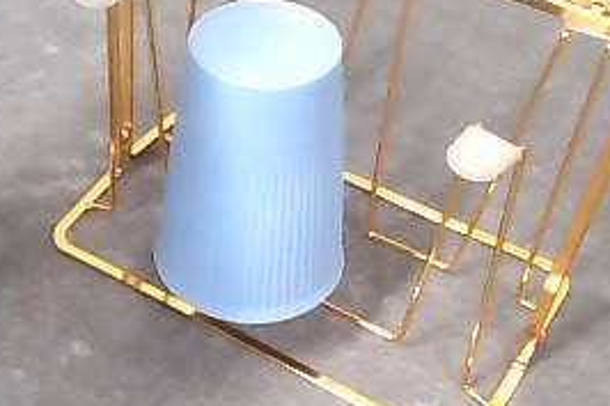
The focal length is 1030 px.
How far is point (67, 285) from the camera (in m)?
0.497
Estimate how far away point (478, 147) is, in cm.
34.9
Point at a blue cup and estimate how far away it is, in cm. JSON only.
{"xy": [248, 244], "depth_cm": 40.3}
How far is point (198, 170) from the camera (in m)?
0.393
